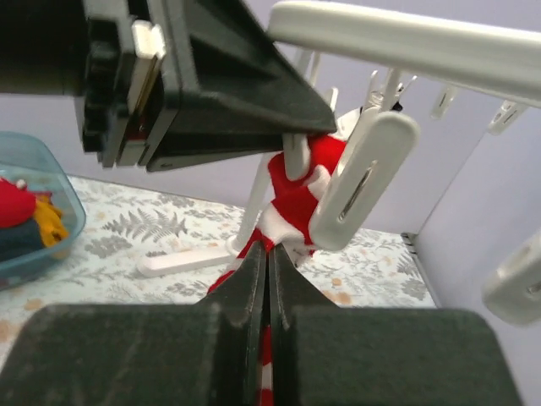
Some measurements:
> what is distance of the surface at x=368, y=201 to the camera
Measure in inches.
4.9 inches
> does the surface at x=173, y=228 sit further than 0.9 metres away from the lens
no
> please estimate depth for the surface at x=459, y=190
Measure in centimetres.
73.6 centimetres
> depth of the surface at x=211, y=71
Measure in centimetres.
11.9 centimetres
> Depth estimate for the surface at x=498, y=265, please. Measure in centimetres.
59.8 centimetres
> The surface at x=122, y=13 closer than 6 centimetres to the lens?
no
